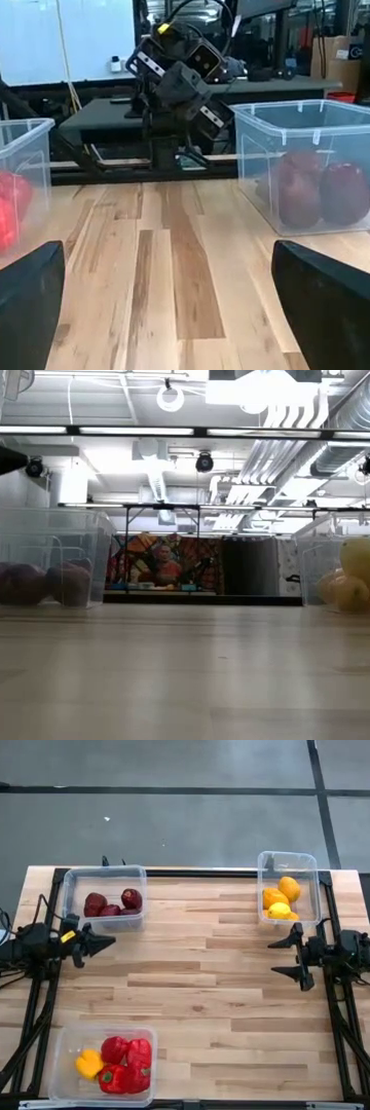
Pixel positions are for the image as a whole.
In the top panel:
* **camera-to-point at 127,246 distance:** 50.7 centimeters.
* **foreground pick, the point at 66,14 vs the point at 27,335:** The point at 27,335.
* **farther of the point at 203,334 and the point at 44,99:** The point at 44,99.
